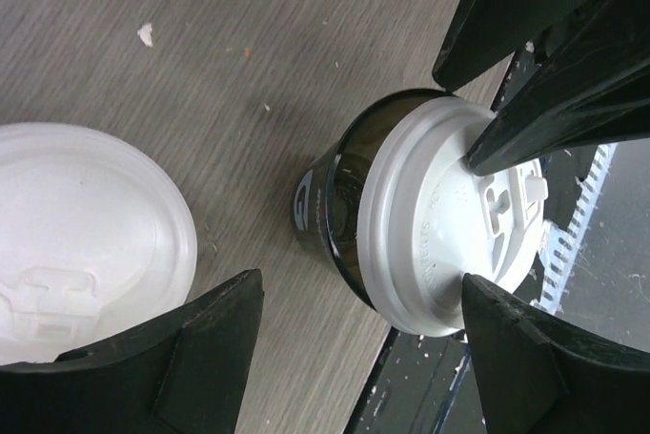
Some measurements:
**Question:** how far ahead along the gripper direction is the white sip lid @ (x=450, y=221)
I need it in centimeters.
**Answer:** Close to 1 cm.

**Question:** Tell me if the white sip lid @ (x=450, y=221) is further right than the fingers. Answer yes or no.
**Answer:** yes

